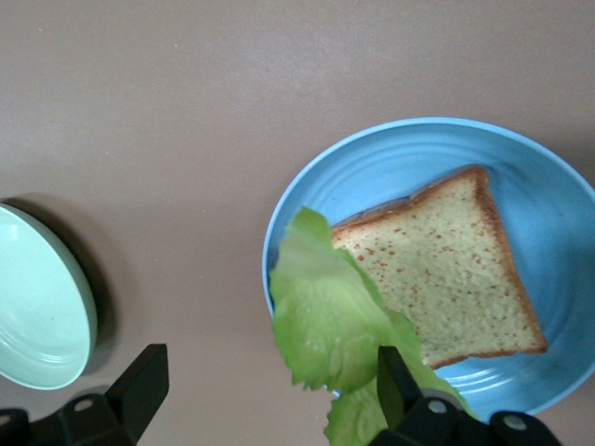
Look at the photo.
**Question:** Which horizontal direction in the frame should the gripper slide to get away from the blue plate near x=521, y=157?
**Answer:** left

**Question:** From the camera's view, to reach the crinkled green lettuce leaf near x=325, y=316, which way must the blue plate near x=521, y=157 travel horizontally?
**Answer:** left

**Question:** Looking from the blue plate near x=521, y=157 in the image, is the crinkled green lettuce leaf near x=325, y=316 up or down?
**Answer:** down

